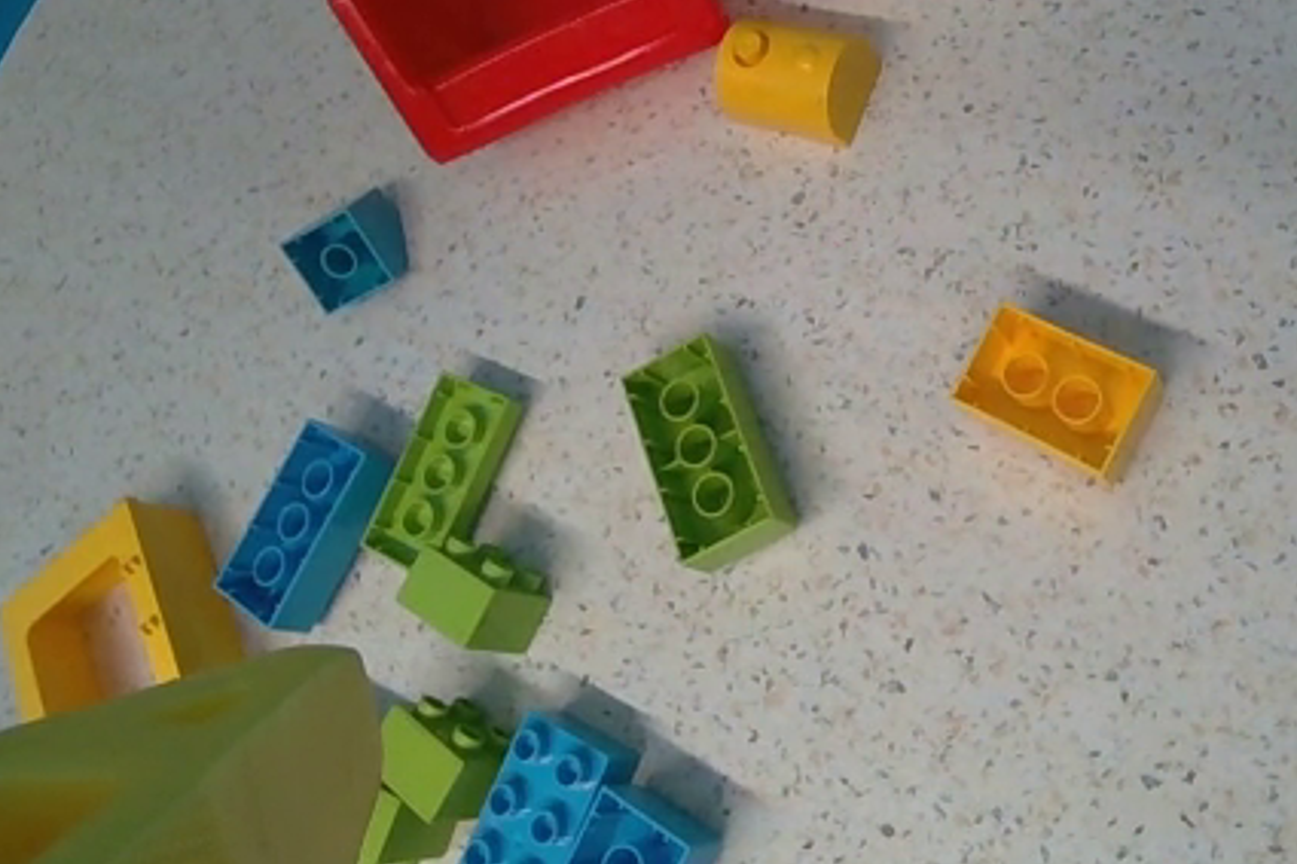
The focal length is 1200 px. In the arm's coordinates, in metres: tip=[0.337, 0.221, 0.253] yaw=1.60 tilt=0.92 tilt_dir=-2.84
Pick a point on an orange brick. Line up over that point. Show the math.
Orange brick: at (1057, 389)
Going straight down, the gripper lands at: (1168, 757)
Gap right in the picture ≈ -0.016 m
Gap up in the picture ≈ 0.093 m
Picture right, in the arm's axes = (cos(yaw), sin(yaw)) = (cos(1.60), sin(1.60)) = (-0.029, 1.000)
Picture up, in the arm's axes = (-sin(yaw), cos(yaw)) = (-1.000, -0.029)
Move = gap right × picture right + gap up × picture up = -0.016 × (-0.029, 1.000) + 0.093 × (-1.000, -0.029) = (-0.093, -0.019) m
Target = tip + move = (0.337, 0.221) + (-0.093, -0.019) = (0.244, 0.202) m
Length of the move = √((-0.093)² + (-0.019)²) = 0.095 m
Lined up before moving (within 0.02 m)? 0.095 ≥ 0.02, so no
